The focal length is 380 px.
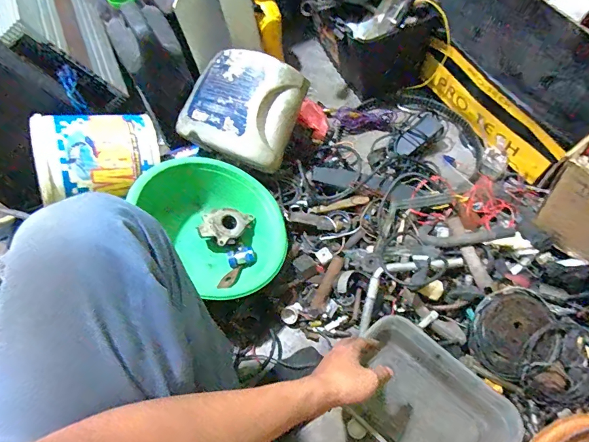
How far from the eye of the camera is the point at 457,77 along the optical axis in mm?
854

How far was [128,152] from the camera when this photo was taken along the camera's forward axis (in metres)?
0.664

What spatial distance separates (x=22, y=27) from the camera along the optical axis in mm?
614

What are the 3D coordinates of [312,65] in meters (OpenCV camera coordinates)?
(0.049, -0.426, 1.052)

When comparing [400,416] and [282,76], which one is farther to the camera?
[282,76]

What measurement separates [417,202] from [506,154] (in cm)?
26.1

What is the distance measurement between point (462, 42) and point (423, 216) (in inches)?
14.78

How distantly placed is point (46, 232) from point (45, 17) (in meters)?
0.603

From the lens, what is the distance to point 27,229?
0.322 meters

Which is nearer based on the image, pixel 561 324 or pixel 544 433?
pixel 544 433

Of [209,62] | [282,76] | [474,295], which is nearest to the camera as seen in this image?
[474,295]

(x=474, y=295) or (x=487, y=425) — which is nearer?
(x=487, y=425)

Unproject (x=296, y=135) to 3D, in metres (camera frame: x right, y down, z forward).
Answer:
(0.005, -0.185, 0.827)

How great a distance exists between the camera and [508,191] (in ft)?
2.621

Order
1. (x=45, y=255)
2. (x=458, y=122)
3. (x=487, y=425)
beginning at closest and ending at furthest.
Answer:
(x=45, y=255) < (x=487, y=425) < (x=458, y=122)

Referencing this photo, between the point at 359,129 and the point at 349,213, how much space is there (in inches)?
11.35

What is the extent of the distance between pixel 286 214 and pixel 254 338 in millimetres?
242

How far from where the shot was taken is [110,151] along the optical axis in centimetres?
65.6

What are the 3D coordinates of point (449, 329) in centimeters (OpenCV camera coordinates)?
(26.2, 18.3, 64.8)

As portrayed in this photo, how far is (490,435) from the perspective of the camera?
563 millimetres

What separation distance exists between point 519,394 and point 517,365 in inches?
1.89

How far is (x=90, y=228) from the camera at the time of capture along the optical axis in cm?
32.6

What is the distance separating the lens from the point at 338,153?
85.9 cm
